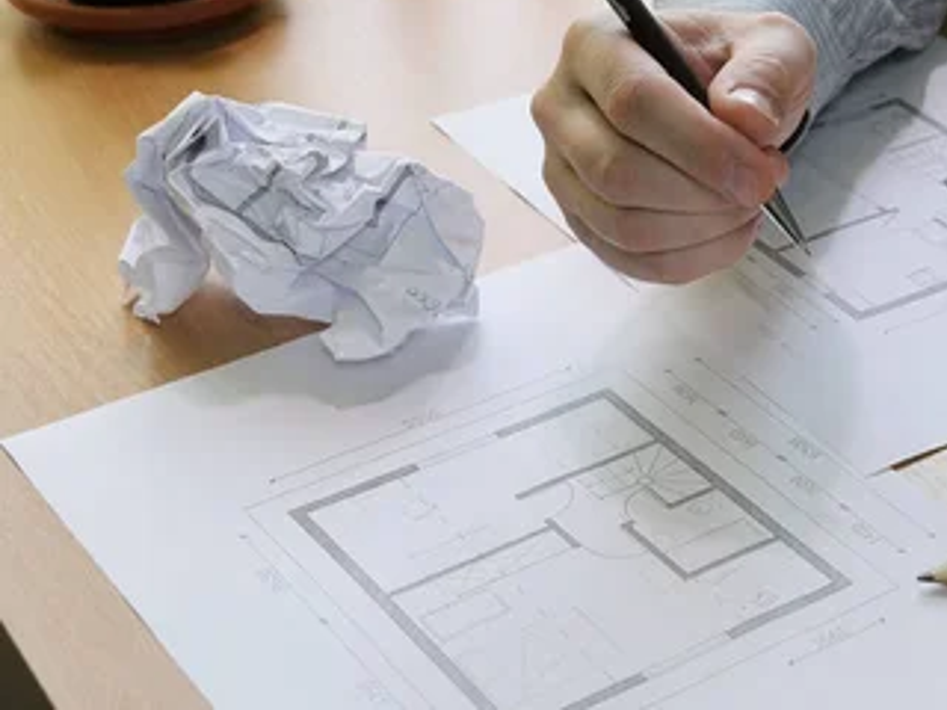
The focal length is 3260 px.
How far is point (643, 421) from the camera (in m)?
1.005
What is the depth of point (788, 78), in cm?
108.9
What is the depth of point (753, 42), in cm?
110.0
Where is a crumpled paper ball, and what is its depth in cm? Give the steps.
Position in the image: (297, 226)
Opposite edges: (125, 176), (474, 273)
Span in pixels = √((474 - 125)² + (273 - 176)²) = 362 px
Physical span ≈ 11.6 cm
Depth = focal length · physical span / span in pixels = 3260 · 11.6 / 362 = 104.5 cm
